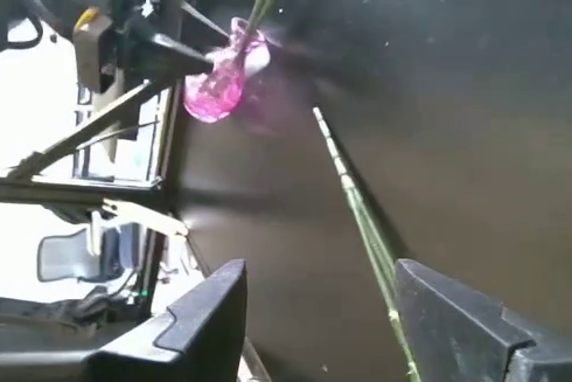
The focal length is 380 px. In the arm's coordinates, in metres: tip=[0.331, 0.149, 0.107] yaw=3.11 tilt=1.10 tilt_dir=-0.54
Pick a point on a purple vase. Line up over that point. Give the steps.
Purple vase: pixel (214, 89)
Where the gripper would land: (535, 265)
Offset right in the image ≈ -0.286 m
Offset up in the image ≈ 0.172 m
Image right, in the arm's axes = (cos(yaw), sin(yaw)) = (cos(3.11), sin(3.11)) = (-1.000, 0.032)
Image up, in the arm's axes = (-sin(yaw), cos(yaw)) = (-0.032, -1.000)
Move = offset right * image right + offset up * image up = -0.286 * (-1.000, 0.032) + 0.172 * (-0.032, -1.000) = (0.280, -0.181) m
New position = tip + move = (0.331, 0.149) + (0.280, -0.181) = (0.611, -0.032) m
Distance to move = sqrt(0.280^2 + (-0.181)^2) = 0.333 m
Lined up already (within 0.02 m)? 0.333 >= 0.02, so no
